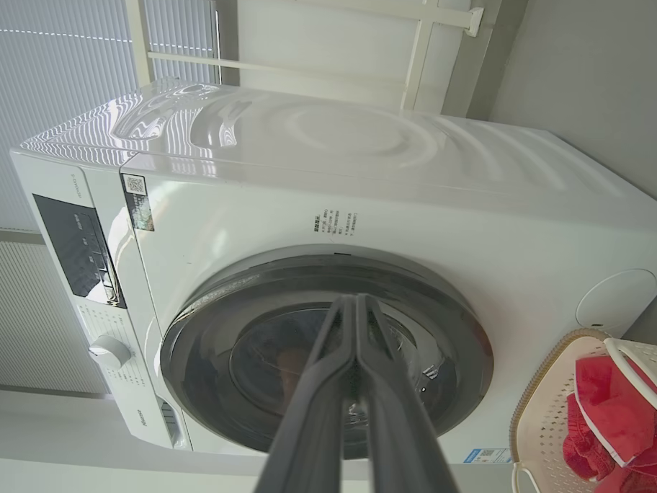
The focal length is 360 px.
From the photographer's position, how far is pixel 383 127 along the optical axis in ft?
2.165

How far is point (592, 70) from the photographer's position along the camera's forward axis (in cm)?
68.4

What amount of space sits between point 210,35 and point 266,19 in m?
0.194

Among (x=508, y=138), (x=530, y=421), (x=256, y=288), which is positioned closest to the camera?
(x=256, y=288)

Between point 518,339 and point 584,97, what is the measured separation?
20.86 inches

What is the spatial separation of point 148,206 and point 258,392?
358mm

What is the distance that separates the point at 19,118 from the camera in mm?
1349

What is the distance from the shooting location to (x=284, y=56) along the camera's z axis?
1222 mm

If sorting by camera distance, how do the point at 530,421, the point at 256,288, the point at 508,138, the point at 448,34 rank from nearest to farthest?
the point at 256,288 → the point at 530,421 → the point at 508,138 → the point at 448,34

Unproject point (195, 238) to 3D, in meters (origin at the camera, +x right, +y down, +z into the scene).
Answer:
(-0.154, -0.009, 0.415)

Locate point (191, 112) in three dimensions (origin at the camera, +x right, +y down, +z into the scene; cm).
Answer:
(-22.2, -21.5, 59.5)

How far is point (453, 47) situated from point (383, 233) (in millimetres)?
1077

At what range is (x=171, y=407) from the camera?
1.963ft

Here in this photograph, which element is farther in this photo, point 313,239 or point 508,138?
point 508,138

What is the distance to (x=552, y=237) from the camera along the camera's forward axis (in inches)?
15.90

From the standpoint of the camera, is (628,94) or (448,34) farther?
(448,34)

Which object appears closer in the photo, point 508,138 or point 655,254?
point 655,254

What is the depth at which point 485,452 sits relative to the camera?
0.663m

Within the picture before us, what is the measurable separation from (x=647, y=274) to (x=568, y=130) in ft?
1.375

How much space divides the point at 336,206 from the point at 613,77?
619 mm

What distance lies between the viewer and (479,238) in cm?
40.6

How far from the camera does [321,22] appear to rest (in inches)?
45.96

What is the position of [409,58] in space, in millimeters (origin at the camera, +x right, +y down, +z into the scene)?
(266, -621, 1206)
